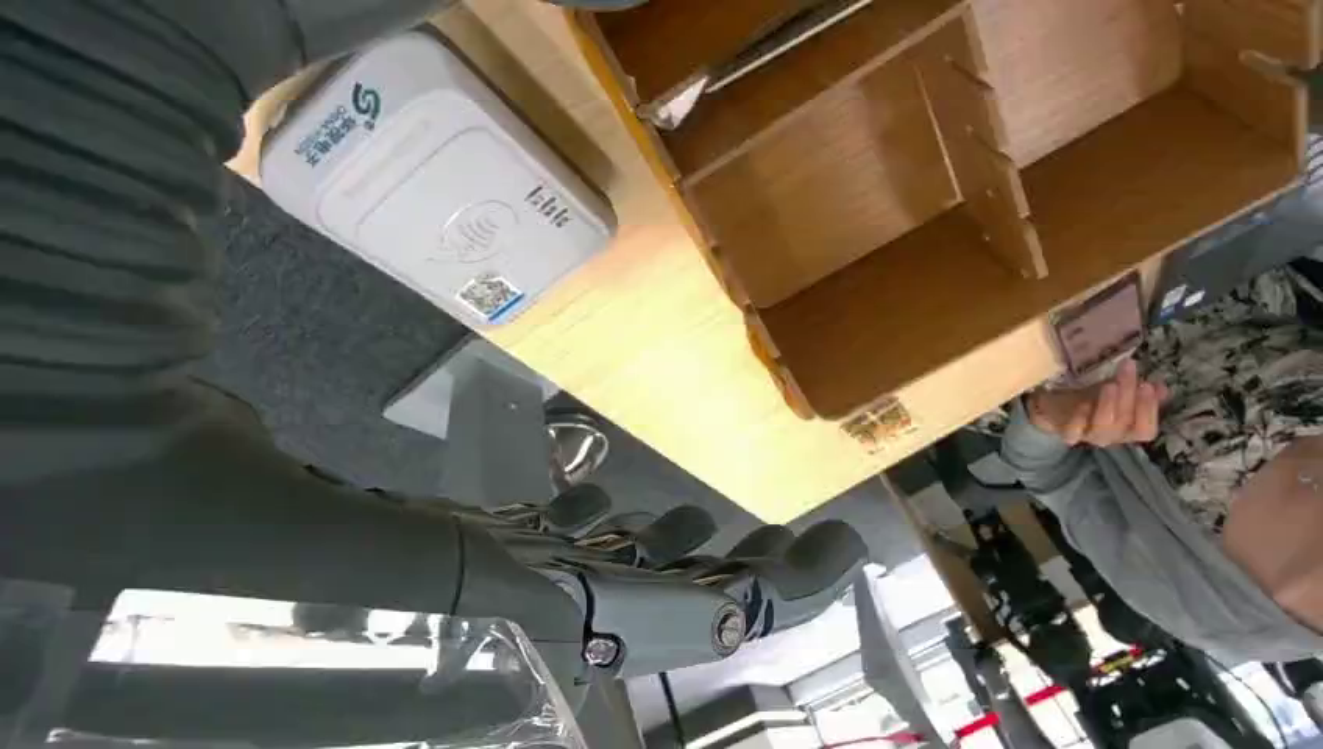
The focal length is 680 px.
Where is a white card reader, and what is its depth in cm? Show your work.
Location: (442, 189)
Endpoints: (318, 81), (537, 294)
Size in pixels = sqrt((537 - 318)^2 + (294 - 81)^2) = 305 px
Physical size ≈ 12.1 cm
Depth = focal length * physical size / size in pixels = 680 * 12.1 / 305 = 27.0 cm
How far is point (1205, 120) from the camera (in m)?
0.26
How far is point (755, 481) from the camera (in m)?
0.61
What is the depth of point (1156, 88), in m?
0.27
